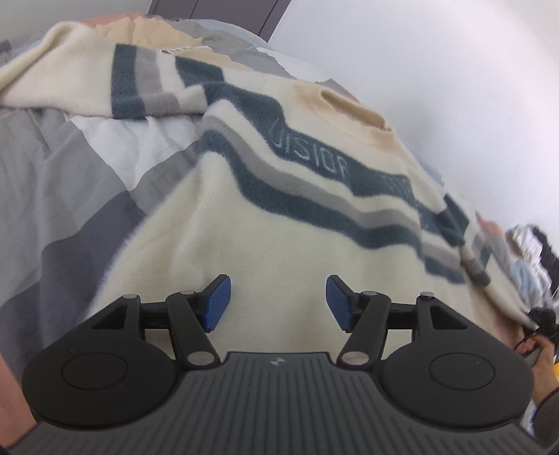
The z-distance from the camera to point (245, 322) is 15.8cm.
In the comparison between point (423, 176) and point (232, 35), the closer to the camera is point (423, 176).
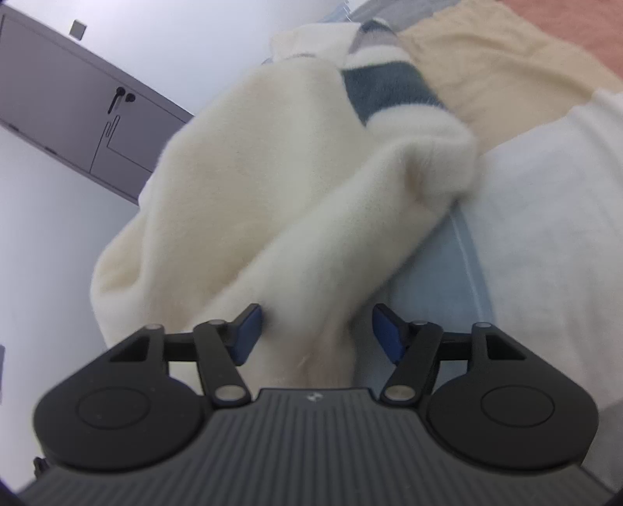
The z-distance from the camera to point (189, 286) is 16.8cm.
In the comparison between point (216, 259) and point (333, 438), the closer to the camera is point (333, 438).
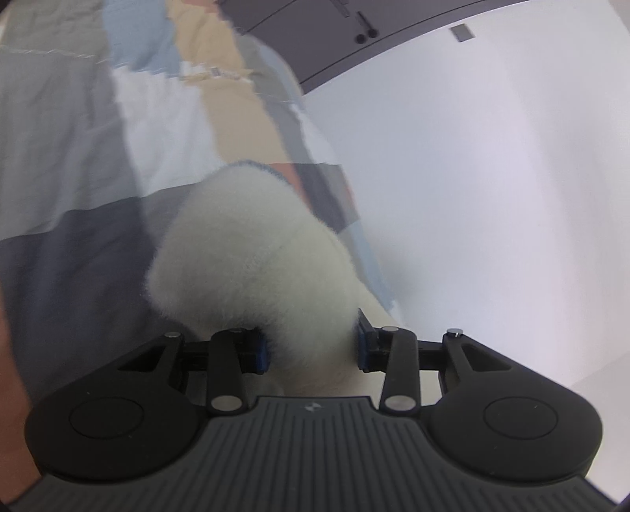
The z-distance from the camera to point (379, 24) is 113.2cm.
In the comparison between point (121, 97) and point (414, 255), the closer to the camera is point (121, 97).
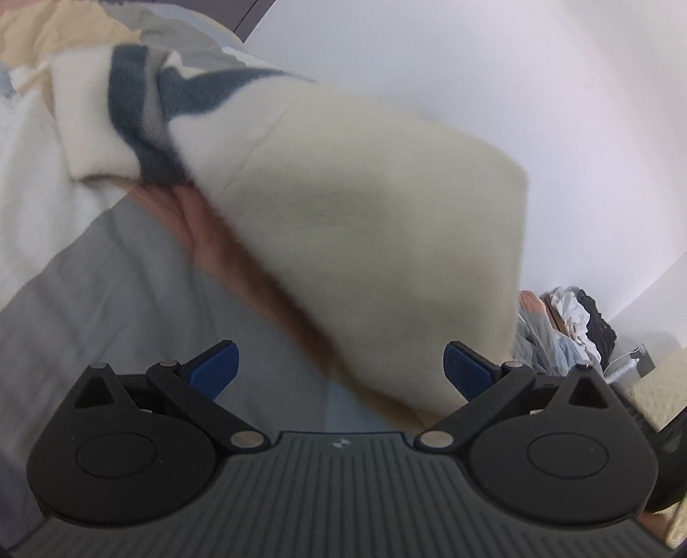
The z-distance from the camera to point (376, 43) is 96.2cm.
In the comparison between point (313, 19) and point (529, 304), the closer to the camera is point (529, 304).
